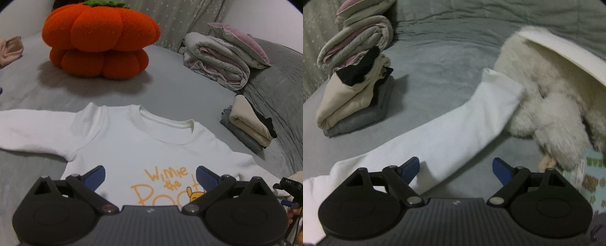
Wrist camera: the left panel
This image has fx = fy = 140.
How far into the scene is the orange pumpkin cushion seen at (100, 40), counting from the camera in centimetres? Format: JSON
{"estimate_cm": 25.3}
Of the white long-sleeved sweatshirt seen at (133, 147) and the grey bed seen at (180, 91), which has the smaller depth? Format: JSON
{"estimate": "white long-sleeved sweatshirt"}
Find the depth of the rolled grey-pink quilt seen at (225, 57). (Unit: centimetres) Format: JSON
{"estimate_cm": 77.4}
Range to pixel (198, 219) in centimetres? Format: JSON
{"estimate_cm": 5.3}
